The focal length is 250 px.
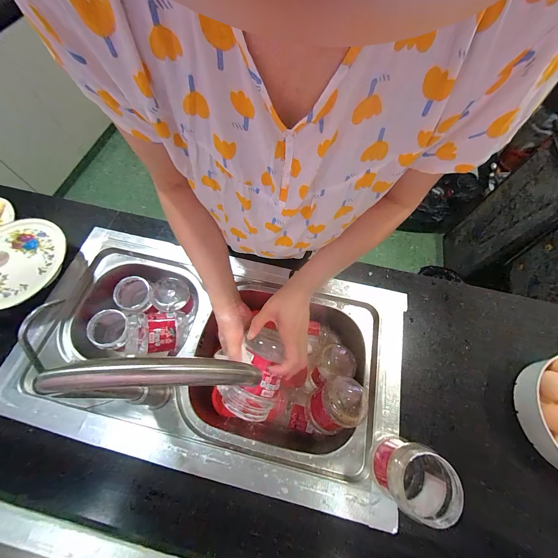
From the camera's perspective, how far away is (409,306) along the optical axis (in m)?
0.587

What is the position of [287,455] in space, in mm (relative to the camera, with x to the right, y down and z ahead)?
(15, 334, 473)

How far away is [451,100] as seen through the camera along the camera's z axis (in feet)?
0.647

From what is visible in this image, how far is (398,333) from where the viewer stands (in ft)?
1.838

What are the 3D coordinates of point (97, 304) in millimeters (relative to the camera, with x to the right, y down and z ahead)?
(-447, 63, 617)

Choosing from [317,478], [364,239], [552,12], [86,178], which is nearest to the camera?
[552,12]

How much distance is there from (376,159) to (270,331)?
0.296m

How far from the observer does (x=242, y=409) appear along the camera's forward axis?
1.274ft

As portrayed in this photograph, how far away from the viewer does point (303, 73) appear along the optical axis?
0.633ft

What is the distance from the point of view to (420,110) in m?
0.209

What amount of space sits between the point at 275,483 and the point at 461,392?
1.350 feet

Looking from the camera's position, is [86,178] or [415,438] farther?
[86,178]

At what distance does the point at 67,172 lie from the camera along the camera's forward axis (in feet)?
4.722

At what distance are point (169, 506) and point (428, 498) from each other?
0.510 metres

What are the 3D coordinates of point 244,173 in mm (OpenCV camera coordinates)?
(-36, -111, 265)

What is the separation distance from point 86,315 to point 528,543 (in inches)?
39.71

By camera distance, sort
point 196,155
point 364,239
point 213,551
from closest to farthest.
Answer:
point 196,155 < point 364,239 < point 213,551

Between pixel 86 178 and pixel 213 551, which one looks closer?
pixel 213 551

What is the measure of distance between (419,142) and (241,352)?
14.21 inches

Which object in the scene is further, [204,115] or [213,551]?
[213,551]

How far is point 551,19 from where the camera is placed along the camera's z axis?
15.7 cm

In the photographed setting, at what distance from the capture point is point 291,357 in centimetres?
38.3

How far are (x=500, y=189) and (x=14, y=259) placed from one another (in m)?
1.655
